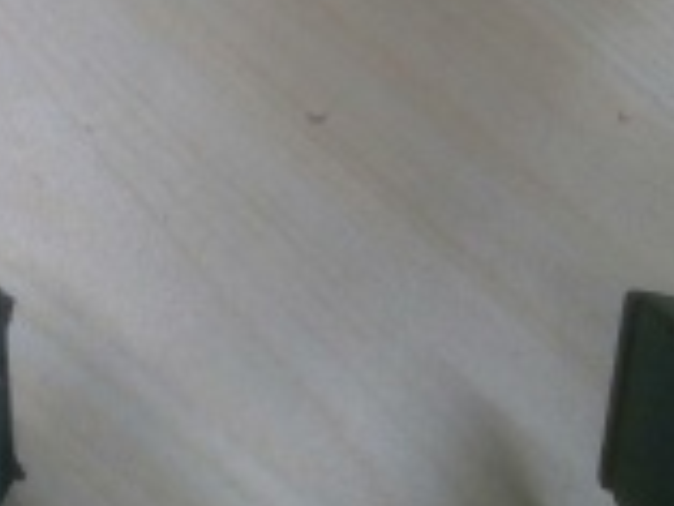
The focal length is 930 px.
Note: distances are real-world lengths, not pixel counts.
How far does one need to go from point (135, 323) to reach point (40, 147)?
0.092 feet

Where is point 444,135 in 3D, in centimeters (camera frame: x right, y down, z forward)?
(1.5, -1.7, 13.9)

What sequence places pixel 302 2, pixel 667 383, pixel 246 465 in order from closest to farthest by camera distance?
pixel 667 383 < pixel 246 465 < pixel 302 2

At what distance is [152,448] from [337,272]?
34 millimetres

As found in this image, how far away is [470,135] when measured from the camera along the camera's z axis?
14.0 centimetres

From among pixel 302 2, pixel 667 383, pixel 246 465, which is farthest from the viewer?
pixel 302 2

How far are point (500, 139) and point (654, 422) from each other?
58 millimetres

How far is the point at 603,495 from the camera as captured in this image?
0.124 metres

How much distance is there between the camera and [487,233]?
0.440 ft

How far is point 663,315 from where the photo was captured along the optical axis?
0.301ft

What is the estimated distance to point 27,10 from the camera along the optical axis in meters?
0.131

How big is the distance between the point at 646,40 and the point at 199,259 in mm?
80

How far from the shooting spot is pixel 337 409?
0.393 ft

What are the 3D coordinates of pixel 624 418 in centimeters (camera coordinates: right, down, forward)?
(2.9, 1.7, 9.8)

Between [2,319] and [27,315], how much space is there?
2.8cm

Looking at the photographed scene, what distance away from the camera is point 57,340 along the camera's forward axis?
0.375 feet

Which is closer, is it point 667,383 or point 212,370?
point 667,383

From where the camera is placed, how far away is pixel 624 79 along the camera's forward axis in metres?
0.149

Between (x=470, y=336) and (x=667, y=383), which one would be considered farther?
(x=470, y=336)

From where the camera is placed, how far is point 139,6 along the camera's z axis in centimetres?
13.5

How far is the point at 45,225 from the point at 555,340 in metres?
0.070

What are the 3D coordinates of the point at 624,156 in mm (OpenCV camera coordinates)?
(42, -14, 144)

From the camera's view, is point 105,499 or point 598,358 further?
point 598,358
